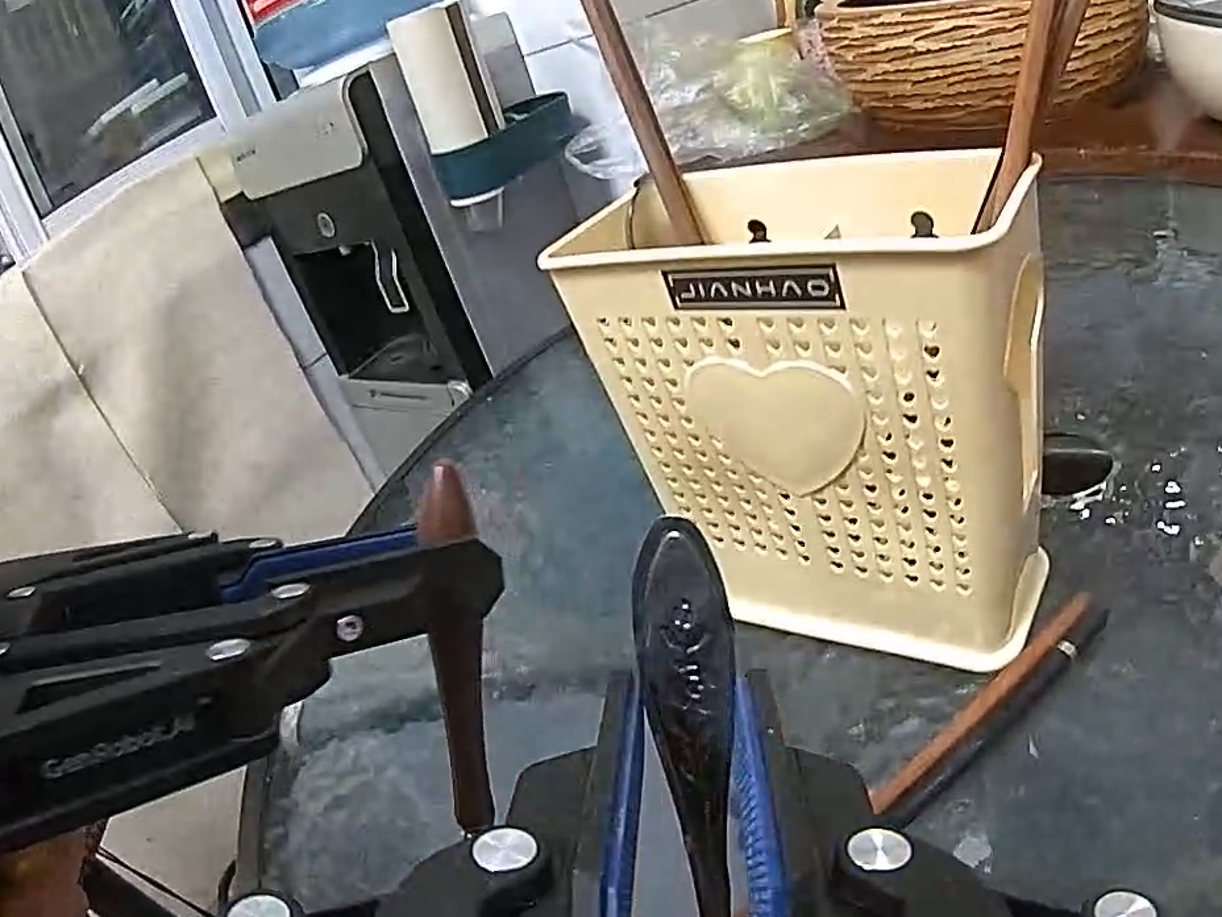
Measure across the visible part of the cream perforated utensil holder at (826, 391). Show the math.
Physical span ~ 16.7 cm
Edges: (789, 163), (796, 631)
Span in pixels = sqrt((796 - 789)**2 + (631 - 163)**2) = 468 px
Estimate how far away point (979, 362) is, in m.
0.187
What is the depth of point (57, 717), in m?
0.085
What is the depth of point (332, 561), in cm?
17.0
